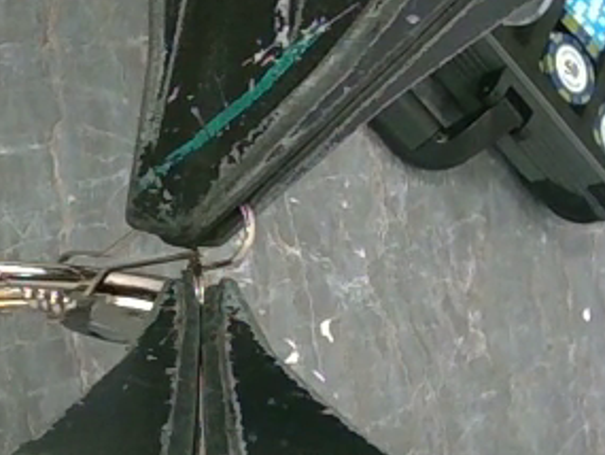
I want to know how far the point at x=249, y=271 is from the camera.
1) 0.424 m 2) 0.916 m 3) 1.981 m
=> 1)
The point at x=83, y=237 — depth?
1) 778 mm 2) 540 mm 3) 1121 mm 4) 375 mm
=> 4)
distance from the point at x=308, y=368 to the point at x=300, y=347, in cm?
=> 1.1 cm.
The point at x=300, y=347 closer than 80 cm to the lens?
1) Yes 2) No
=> 1)
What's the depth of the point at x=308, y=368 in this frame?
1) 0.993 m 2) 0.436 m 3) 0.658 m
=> 2)
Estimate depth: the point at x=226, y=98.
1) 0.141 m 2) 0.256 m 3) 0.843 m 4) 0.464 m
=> 1)
